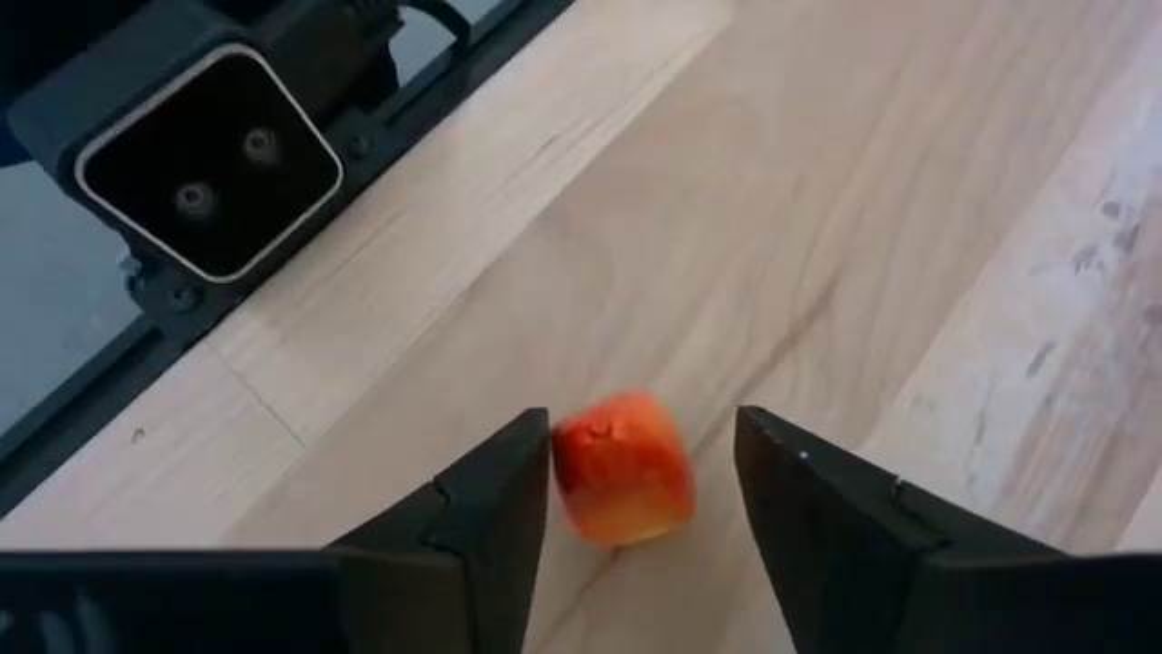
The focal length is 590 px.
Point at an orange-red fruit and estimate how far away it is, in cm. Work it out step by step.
Pixel: (623, 467)
Opposite edges: (561, 497), (684, 446)
Span in the image = √((684 - 561)² + (497 - 446)²) = 133 px
Real span ≈ 2.3 cm
Depth = focal length · real span / span in the image = 590 · 2.3 / 133 = 10.2 cm
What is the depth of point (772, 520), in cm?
8.8
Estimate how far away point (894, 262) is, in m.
0.139
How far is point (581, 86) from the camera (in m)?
0.169
